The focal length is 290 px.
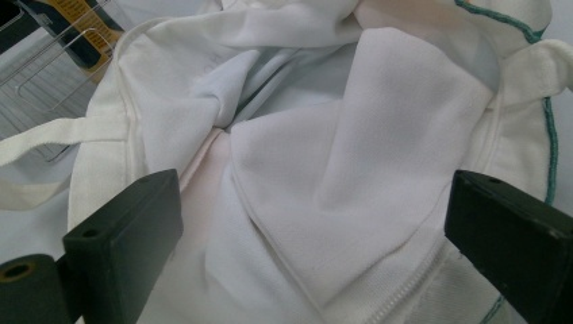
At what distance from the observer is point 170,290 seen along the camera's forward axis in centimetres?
16.7

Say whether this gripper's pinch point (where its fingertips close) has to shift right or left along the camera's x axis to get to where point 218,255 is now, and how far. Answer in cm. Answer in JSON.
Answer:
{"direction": "left", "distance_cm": 3.9}

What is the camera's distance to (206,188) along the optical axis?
0.177 m

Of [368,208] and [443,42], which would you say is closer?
[368,208]

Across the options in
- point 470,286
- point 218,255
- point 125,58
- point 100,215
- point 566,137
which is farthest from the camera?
point 125,58

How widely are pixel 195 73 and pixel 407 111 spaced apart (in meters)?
0.170

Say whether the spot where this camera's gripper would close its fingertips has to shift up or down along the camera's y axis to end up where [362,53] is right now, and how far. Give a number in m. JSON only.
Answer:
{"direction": "up", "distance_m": 0.067}

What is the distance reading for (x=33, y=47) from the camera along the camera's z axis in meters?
0.398

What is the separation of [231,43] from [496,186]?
203 mm

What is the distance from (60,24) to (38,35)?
7.58 inches

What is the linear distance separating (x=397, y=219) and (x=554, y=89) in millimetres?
87

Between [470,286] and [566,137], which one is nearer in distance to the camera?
[470,286]

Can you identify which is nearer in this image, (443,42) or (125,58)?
(443,42)

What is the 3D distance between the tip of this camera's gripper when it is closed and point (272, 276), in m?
0.041

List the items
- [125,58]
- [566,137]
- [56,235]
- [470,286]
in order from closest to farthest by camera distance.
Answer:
[470,286] → [566,137] → [125,58] → [56,235]

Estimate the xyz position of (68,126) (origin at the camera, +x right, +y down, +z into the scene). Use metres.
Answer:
(-0.136, -0.022, 0.183)

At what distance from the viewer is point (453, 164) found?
0.141 m

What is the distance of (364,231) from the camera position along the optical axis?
12.2 cm

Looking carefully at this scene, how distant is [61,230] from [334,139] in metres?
0.226

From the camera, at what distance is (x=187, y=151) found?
6.93 inches

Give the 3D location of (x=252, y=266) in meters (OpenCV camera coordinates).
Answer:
(-0.014, 0.043, 0.120)

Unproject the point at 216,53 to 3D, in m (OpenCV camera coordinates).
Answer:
(-0.056, -0.087, 0.236)

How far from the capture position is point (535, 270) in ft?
0.209

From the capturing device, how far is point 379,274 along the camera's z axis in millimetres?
107

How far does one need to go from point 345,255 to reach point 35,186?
0.248 m

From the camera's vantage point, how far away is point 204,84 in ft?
0.703

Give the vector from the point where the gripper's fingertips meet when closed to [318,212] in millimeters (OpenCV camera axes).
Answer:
(7, 18, 30)
